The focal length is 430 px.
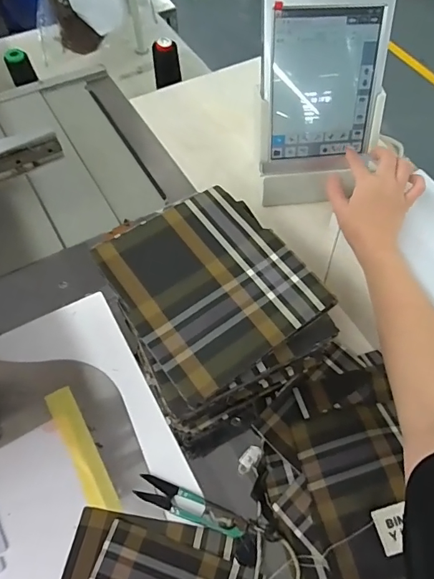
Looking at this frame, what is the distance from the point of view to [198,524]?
390 mm

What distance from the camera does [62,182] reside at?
23.18 inches

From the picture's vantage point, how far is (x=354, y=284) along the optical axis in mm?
534

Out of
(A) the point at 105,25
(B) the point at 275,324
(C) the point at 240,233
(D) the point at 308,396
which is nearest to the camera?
(B) the point at 275,324

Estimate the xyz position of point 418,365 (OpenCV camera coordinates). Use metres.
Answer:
(0.174, 0.065, 0.359)

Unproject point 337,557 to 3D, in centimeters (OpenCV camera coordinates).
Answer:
(10.5, 23.1, 36.8)

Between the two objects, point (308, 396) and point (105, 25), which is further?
point (105, 25)

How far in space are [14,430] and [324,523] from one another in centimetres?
31.1

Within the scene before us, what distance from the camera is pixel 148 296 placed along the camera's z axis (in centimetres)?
37.0

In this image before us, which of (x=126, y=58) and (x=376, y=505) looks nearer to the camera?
(x=376, y=505)

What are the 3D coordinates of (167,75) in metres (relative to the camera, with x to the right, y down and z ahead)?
(-0.091, -0.403, 0.823)

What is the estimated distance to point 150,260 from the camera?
38.9 cm

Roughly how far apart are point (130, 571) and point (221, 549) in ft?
0.259

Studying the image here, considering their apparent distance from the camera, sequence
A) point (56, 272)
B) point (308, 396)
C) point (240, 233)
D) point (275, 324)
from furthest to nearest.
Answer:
point (56, 272)
point (308, 396)
point (240, 233)
point (275, 324)

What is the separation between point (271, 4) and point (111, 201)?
0.980 feet

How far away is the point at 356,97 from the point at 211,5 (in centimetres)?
230.2

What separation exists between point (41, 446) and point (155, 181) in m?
0.359

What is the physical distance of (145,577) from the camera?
1.225 ft

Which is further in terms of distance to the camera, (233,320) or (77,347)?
(77,347)

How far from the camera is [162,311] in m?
0.364

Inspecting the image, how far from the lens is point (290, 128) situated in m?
0.537

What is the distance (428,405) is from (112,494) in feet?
0.946

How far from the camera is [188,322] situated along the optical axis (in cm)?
36.0
